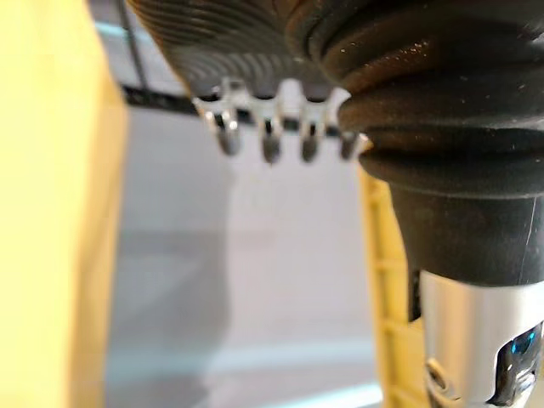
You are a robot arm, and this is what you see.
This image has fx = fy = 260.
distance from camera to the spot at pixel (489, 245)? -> 6.5 centimetres
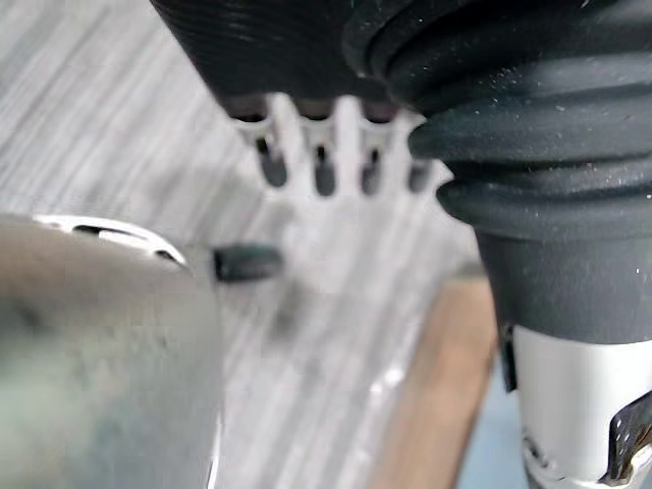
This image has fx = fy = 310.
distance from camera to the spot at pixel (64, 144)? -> 49.1 centimetres
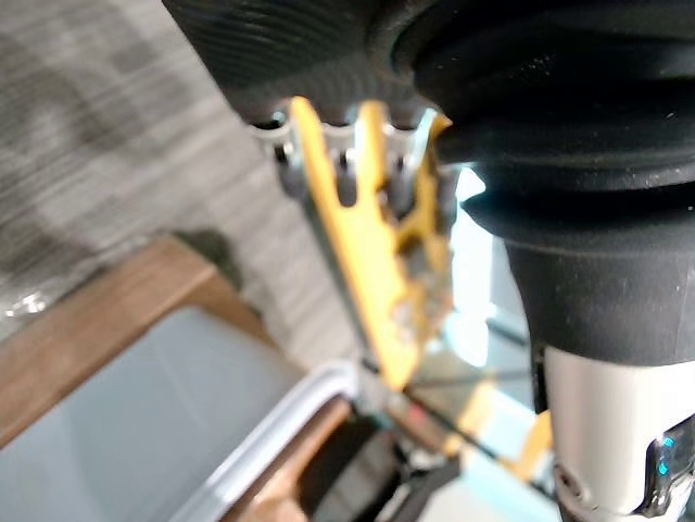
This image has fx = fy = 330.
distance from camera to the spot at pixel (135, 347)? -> 48.3 centimetres
